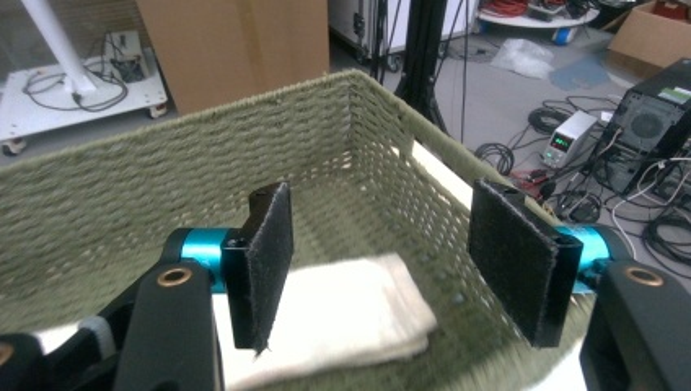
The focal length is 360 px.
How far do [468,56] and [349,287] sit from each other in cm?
226.8

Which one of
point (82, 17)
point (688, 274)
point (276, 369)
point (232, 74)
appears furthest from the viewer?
point (82, 17)

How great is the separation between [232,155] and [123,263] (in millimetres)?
134

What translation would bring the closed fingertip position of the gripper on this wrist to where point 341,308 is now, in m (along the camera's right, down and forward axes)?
(-0.011, 0.076, 0.145)

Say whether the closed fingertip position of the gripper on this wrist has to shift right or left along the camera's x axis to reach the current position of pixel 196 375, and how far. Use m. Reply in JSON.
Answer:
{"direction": "left", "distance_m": 0.028}

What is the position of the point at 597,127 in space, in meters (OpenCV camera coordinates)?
(1.008, -0.268, 1.405)

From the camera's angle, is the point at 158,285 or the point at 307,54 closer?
the point at 158,285

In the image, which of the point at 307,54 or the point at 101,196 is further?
the point at 307,54

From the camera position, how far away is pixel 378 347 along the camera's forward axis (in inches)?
9.61

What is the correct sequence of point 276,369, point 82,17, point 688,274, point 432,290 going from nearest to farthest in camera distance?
point 276,369 < point 432,290 < point 688,274 < point 82,17

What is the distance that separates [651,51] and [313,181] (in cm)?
235.3

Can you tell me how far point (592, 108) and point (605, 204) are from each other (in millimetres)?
735

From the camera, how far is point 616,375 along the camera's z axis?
0.061 m

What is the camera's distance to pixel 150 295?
0.198 feet

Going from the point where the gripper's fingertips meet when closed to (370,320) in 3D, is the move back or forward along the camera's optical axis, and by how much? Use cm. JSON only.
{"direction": "forward", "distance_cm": 13.9}

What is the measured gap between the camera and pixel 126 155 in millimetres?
267

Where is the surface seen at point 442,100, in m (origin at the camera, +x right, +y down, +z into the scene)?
(0.504, -0.490, 1.830)

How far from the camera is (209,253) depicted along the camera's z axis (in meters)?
0.075

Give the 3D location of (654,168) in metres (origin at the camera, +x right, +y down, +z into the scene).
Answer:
(1.065, -0.090, 1.211)

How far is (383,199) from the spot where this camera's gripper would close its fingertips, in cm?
24.8

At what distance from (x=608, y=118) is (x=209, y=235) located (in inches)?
80.19

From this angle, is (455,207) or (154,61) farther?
(154,61)

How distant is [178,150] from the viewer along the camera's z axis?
28.7cm

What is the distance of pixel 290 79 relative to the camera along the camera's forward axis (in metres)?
1.689

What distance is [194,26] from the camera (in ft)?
4.479

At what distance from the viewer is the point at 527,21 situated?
2222 mm

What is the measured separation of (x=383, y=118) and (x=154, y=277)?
266 millimetres
